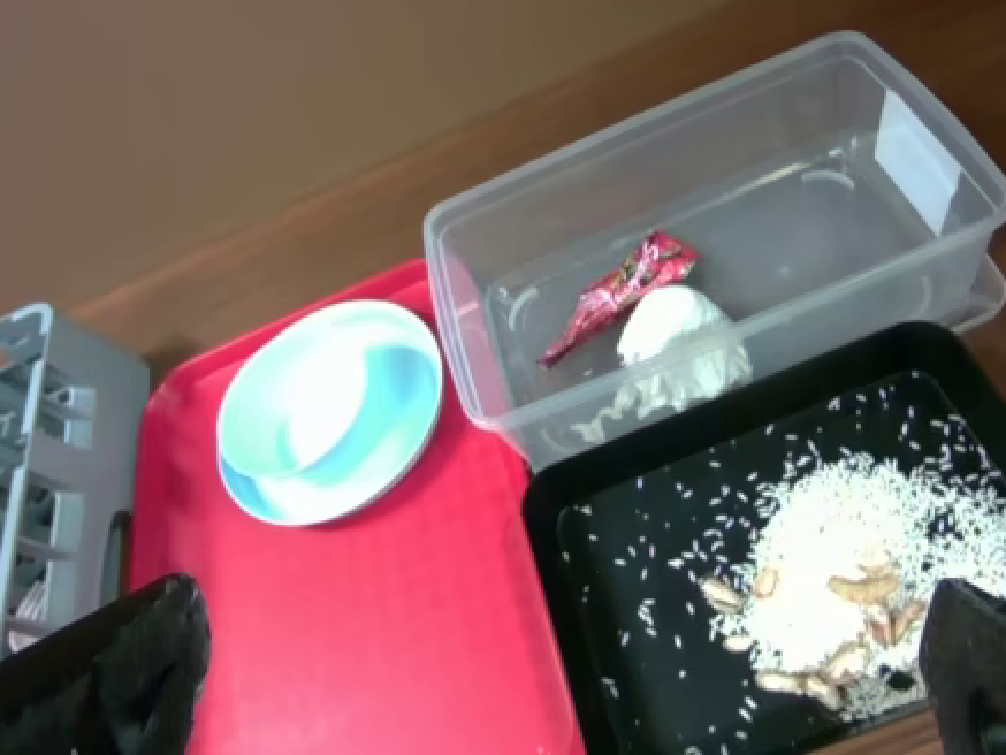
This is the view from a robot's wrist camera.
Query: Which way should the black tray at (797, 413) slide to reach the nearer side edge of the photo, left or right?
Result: Right
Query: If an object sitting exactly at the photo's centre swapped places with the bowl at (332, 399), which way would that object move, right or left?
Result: Left
